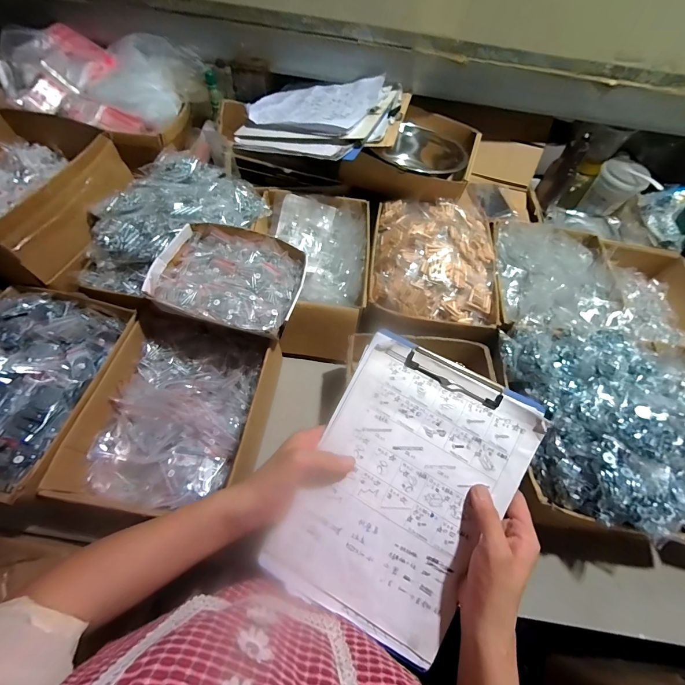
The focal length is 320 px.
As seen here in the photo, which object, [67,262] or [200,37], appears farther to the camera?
[200,37]

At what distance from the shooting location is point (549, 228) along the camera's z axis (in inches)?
28.22

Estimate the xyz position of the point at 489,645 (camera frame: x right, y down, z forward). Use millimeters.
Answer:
(134, 278, 294)

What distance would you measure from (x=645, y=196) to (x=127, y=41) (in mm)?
1358

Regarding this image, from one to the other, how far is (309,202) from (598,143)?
807 millimetres

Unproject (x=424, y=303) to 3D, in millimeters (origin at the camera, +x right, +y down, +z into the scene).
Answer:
(158, -75, 614)

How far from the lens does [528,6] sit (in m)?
0.616

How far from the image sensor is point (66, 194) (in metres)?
0.568

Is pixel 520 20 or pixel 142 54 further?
pixel 142 54

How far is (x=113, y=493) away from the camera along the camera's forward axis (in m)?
0.490

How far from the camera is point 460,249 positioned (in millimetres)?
653

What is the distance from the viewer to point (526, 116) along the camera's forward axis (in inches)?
32.34

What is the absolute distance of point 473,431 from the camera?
1.208ft

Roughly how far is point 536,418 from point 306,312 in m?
0.403

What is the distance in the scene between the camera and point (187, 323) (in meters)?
0.604

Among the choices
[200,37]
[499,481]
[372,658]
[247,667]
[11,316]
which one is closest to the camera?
[247,667]

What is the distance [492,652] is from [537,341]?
41.9 cm

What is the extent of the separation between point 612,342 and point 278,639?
61.0 centimetres

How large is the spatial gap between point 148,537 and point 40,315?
0.473 meters

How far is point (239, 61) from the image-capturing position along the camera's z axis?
0.760 metres

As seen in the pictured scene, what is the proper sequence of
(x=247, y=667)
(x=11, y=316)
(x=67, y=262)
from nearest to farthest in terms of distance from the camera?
(x=247, y=667) < (x=11, y=316) < (x=67, y=262)

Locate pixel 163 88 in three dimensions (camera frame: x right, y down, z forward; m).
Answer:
(-0.423, -0.601, 0.759)

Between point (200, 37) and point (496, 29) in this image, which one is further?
point (200, 37)
